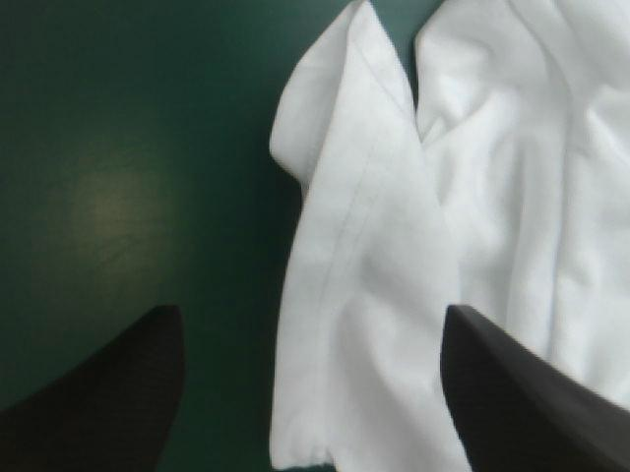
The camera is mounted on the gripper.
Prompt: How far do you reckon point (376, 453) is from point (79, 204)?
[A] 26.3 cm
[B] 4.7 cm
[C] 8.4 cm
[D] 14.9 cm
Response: D

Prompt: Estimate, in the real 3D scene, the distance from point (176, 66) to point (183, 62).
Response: 0.3 cm

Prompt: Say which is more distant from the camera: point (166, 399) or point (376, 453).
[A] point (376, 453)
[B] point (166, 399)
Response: A

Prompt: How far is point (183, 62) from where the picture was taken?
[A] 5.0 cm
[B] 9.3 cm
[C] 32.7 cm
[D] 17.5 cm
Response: D

